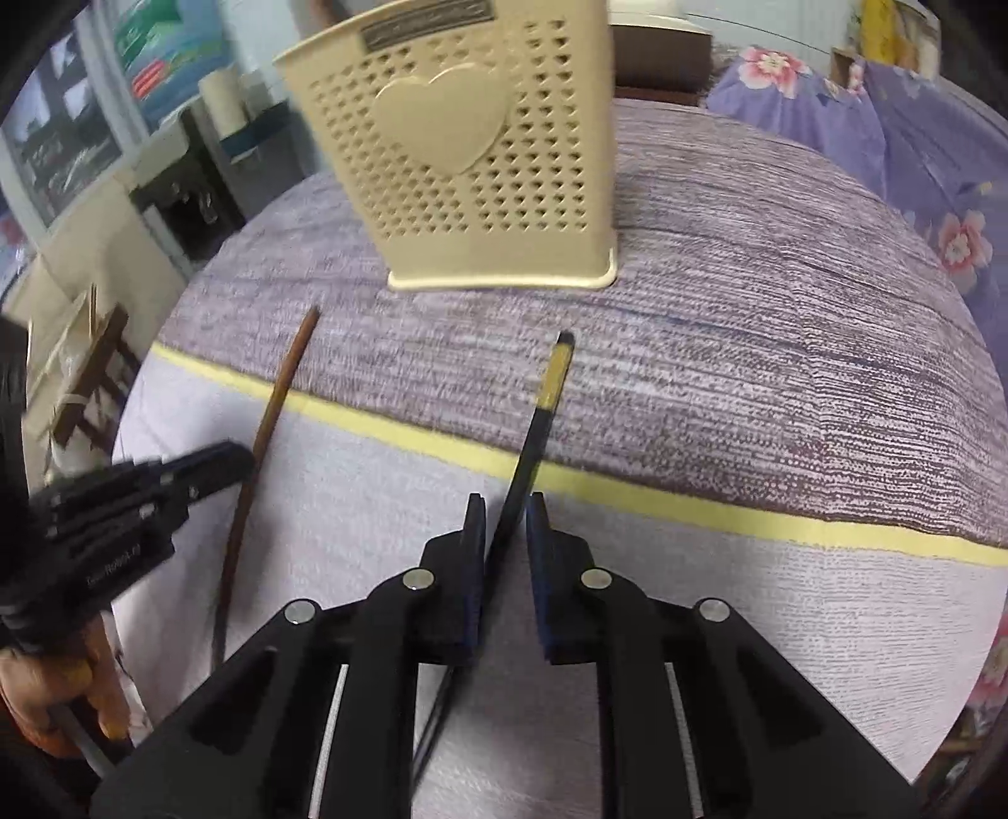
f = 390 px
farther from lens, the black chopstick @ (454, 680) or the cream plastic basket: the cream plastic basket
